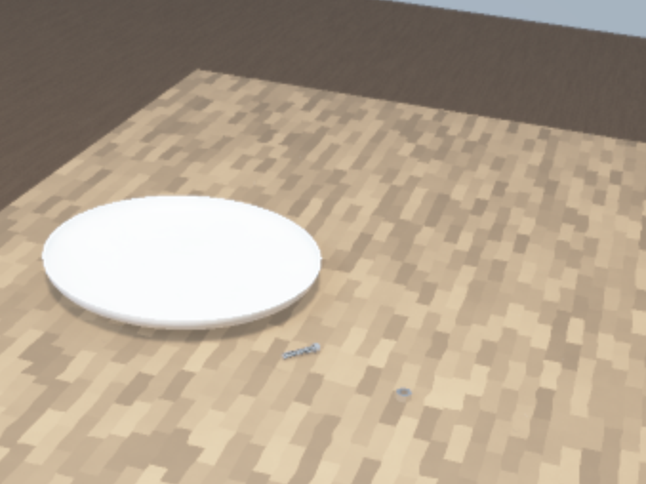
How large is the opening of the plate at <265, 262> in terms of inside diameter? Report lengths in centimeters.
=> 26.9 cm
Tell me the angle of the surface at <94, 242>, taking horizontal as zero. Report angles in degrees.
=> 22°
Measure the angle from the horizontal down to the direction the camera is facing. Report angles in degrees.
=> 26°
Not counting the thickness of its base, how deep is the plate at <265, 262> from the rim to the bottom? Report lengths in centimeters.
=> 2.9 cm
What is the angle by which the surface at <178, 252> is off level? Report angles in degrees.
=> 0°
